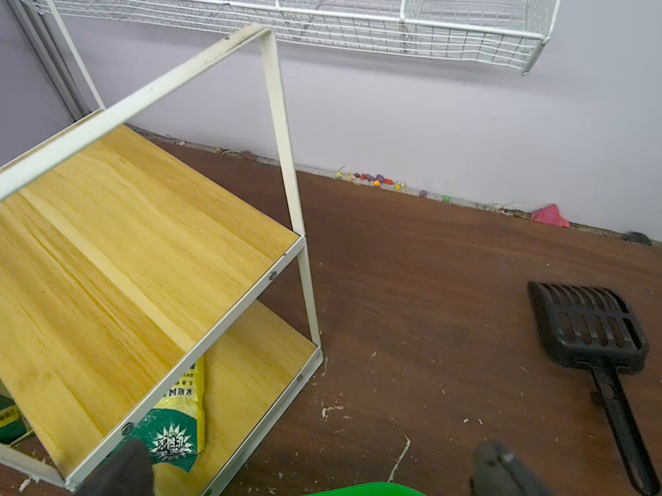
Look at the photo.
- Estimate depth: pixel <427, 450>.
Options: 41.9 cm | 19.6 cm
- 41.9 cm
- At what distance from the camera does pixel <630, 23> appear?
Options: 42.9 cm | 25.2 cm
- 42.9 cm
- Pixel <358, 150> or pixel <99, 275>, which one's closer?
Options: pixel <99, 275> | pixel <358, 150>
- pixel <99, 275>
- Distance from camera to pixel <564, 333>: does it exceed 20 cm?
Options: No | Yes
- Yes
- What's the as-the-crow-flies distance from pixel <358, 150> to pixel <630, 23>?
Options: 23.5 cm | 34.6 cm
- 34.6 cm
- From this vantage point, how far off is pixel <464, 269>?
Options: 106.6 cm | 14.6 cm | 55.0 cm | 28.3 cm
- 55.0 cm
